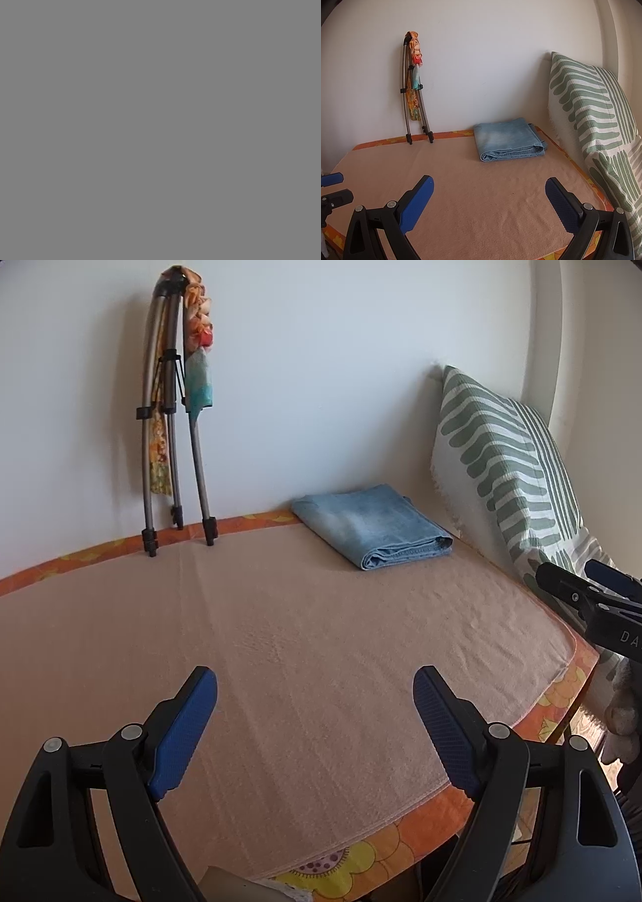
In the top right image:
Prompt: Pick the farther one: point (420, 155) or point (477, 241). Tell me briefly.
Response: Looks like point (420, 155).

Prompt: How far into the scene is the folded pants located at (507, 139), counting from the camera? Tell me briefly.
Response: Somewhere near 51.0 cm.

Prompt: Is the distance from the camera to point (542, 89) smaller than the distance from the camera to point (506, 249)? Return a boolean.
Response: false

Prompt: In terms of depth, which comes first from the camera: point (402, 72) or point (478, 237)? Tell me briefly.
Response: Point (478, 237) sits closer.

Prompt: depth from camera for point (371, 159)
Tell me briefly.
Response: Roughly 44.8 cm from the viewpoint.

Prompt: Estimate how far point (402, 72) lies from the folded pants located at (507, 139) in the physical scene. Tell me briefly.
Response: Close to 53.7 cm.

Prompt: How far from point (478, 237) is point (477, 241)? Tell me briefly.
Response: Approximately 1.1 cm.

Prompt: What's the distance between point (506, 249) and point (371, 159)? Tell me briefly.
Response: Looks like 60.8 cm.

